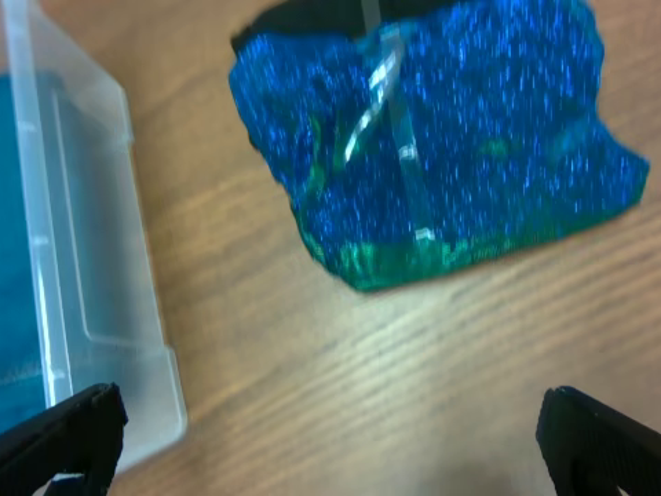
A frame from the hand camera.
Q: Must the end effector translate rightward to align with the container at (18, 352)? (Y/N)
A: N
Q: What's the planar correction from the current tool axis to the sparkly garment at (446, 157)?
A: right by 0.071 metres, up by 0.006 metres
Q: Compute the distance along the gripper's forward axis from the finger tips to the container at (18, 352).
A: 0.202 metres
Q: What is the projected distance from the fingertips to the sparkly garment at (446, 157) along the approach direction?
A: 0.205 metres
